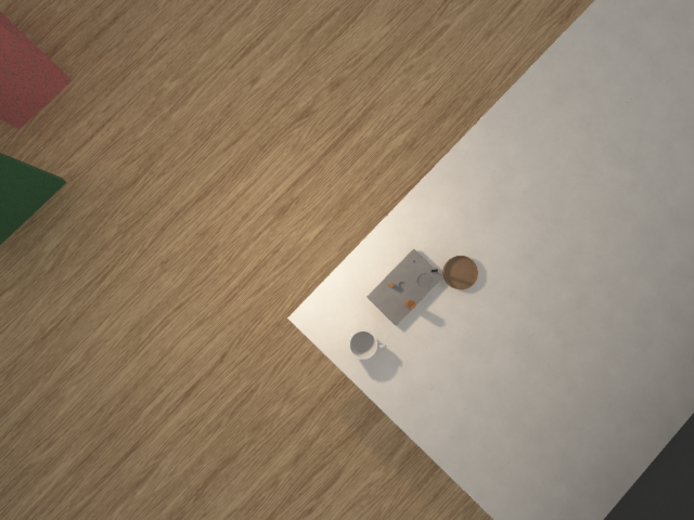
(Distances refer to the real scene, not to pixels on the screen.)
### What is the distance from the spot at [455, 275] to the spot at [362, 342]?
0.33 m.

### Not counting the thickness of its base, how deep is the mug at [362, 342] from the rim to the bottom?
0.06 m.

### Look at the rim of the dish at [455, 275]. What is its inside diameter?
0.09 m.

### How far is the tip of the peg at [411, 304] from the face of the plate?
0.04 m.

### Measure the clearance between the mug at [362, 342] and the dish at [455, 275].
0.25 m.

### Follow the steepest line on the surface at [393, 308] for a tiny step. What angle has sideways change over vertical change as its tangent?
90°.

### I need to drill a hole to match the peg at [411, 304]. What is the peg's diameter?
0.02 m.

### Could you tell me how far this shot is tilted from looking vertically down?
5°.

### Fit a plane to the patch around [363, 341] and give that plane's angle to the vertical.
89°.

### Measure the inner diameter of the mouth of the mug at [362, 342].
0.07 m.

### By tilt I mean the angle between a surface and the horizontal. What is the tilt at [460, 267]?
0°.

